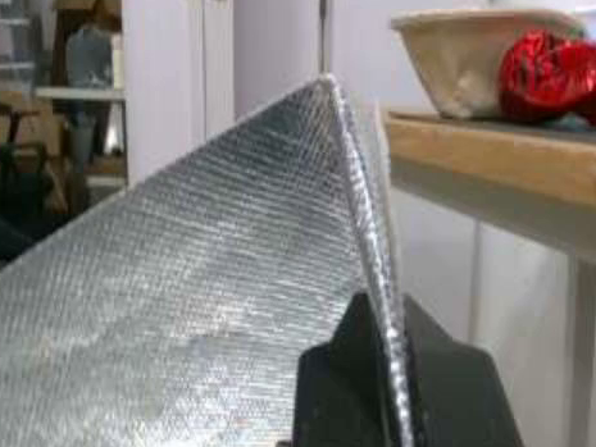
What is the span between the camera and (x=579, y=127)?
0.44m

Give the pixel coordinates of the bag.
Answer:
(137, 357)

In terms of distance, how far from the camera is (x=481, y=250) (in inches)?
61.45

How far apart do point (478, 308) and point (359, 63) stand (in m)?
0.57

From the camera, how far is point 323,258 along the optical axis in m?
0.18

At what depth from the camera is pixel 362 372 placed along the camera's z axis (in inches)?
4.59

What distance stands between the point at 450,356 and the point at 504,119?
1.522 ft

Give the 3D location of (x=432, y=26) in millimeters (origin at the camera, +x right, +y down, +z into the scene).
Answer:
(112, -121, 524)

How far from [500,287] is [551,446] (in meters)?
0.31

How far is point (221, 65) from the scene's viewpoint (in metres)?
1.14

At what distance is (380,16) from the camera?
53.82 inches

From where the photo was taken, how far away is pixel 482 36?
20.47 inches

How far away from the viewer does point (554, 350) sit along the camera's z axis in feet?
4.25

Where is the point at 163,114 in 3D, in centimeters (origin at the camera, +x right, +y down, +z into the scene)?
(-24.6, -14.7, 118.6)

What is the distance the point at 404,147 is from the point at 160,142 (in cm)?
77.2
